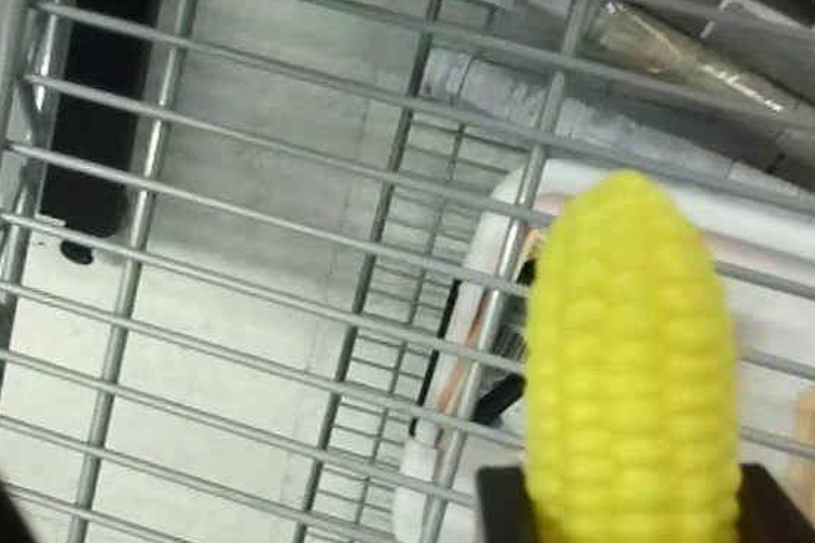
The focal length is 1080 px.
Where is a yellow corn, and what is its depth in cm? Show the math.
Pixel: (629, 341)
Edge pixels: (524, 471), (740, 473)
Size in pixels = √((740 - 524)² + (473 - 471)²) = 216 px
Actual size ≈ 3.0 cm
Distance from the camera = focal length · actual size / size in pixels = 1080 · 3.0 / 216 = 15.0 cm
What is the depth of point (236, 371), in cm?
106.9
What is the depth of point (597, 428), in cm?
14.8
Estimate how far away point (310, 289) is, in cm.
105.0
